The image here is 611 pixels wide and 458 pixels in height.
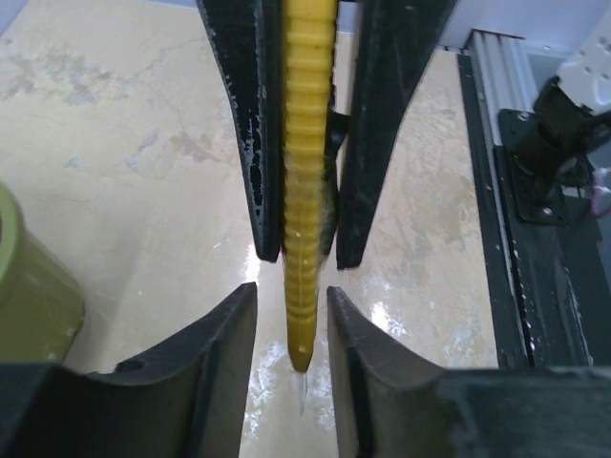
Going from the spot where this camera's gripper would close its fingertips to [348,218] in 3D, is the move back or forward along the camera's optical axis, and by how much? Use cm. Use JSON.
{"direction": "back", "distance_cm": 6.5}

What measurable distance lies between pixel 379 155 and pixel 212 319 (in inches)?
2.55

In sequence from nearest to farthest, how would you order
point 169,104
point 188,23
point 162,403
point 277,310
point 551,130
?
point 162,403, point 277,310, point 551,130, point 169,104, point 188,23

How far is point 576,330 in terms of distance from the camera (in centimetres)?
42.3

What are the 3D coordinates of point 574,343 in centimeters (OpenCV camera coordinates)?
(29.7, 12.5, 41.6)

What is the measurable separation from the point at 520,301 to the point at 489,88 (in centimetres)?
36.0

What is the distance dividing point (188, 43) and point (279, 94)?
1.986ft

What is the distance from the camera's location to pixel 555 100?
1.370 feet

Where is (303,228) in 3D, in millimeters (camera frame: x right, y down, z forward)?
(-2, -1, 82)

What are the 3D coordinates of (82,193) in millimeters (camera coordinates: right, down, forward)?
(-273, -46, 439)

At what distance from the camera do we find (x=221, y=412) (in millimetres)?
76

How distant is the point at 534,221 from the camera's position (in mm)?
483

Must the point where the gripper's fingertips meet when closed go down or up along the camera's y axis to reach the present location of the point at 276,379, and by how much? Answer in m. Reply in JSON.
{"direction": "down", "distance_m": 0.122}

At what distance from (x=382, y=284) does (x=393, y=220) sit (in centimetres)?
8.9

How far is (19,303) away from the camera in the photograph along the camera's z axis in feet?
0.841

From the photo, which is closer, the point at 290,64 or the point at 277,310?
the point at 290,64

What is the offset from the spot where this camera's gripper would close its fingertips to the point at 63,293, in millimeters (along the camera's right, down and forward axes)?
(-207, 29, 171)

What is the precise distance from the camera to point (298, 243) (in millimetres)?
85

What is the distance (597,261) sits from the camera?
18.42 inches

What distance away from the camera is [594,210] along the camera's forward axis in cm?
50.4

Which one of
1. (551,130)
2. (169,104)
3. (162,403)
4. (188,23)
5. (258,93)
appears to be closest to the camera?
(162,403)

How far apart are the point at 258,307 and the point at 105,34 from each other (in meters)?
0.494

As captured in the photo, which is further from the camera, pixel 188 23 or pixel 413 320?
pixel 188 23

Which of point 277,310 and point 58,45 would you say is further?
point 58,45

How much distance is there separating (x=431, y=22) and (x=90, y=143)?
1.698ft

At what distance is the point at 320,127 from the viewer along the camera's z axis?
0.234 ft

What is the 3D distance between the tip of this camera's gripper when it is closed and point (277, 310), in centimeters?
26.2
